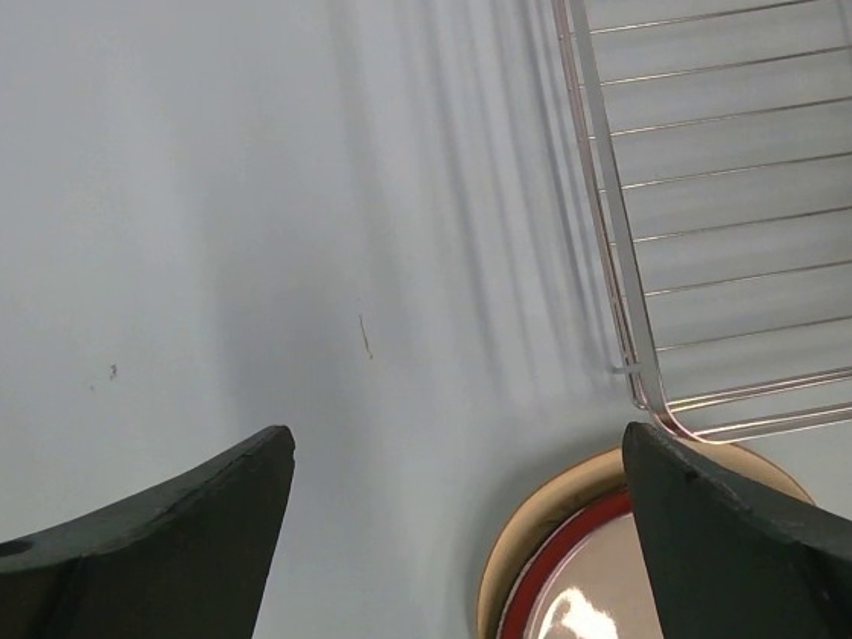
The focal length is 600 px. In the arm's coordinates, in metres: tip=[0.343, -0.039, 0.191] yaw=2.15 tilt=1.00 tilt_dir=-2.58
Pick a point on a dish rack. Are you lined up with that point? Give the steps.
Dish rack: at (759, 139)
Where the gripper would land if it went straight down: (453, 440)
Offset right in the picture: about 0.180 m
Offset up in the picture: about 0.174 m
Picture right, in the arm's axes = (cos(yaw), sin(yaw)) = (cos(2.15), sin(2.15)) = (-0.547, 0.837)
Picture up, in the arm's axes = (-sin(yaw), cos(yaw)) = (-0.837, -0.547)
Move = offset right * picture right + offset up * picture up = 0.180 * (-0.547, 0.837) + 0.174 * (-0.837, -0.547) = (-0.244, 0.055) m
Target = tip + move = (0.343, -0.039) + (-0.244, 0.055) = (0.099, 0.016) m
Length of the move = sqrt((-0.244)^2 + 0.055^2) = 0.250 m
Lined up (within 0.02 m)? 0.250 >= 0.02, so no
